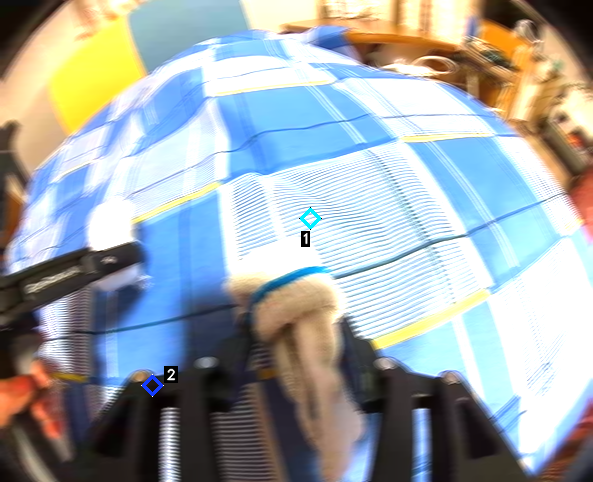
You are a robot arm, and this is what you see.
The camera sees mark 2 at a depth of 0.06m.
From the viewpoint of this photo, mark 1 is 0.16m away.
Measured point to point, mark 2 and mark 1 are 0.14m apart.
